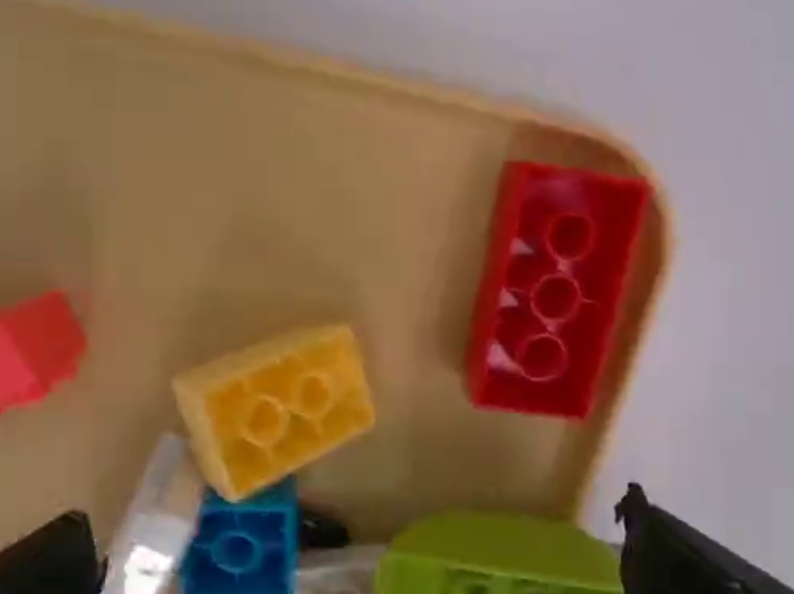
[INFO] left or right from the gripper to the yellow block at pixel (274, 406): left
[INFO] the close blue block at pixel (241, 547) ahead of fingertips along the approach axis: 5.7 cm
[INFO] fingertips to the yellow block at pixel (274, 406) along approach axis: 6.8 cm
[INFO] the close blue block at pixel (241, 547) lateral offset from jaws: left: 3.4 cm
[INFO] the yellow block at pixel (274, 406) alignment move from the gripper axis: left: 2.3 cm, down: 2.1 cm
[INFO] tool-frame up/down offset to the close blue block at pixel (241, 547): down: 6.2 cm
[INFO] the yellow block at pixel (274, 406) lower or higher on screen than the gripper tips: higher
